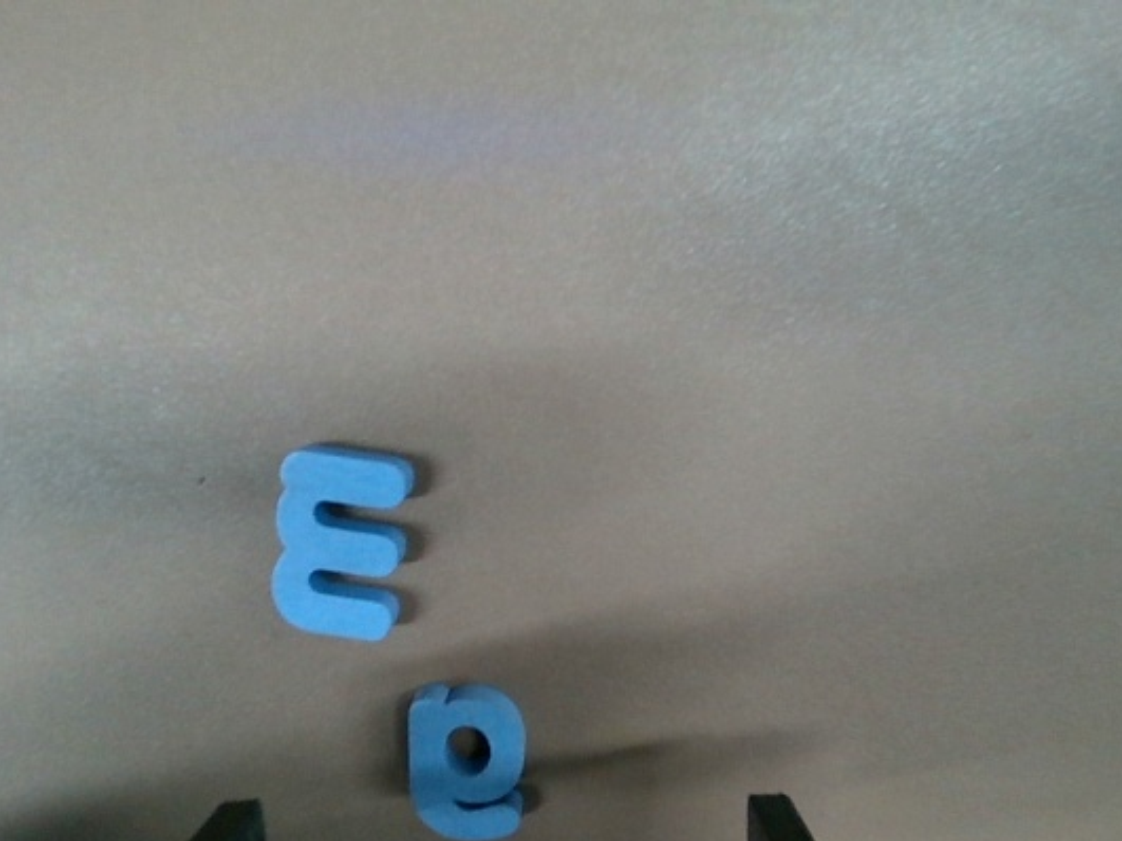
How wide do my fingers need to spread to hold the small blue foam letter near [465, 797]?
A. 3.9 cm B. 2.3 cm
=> B
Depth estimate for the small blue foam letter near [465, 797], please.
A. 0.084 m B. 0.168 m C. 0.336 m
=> B
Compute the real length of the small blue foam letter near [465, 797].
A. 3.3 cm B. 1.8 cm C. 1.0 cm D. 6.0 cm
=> A
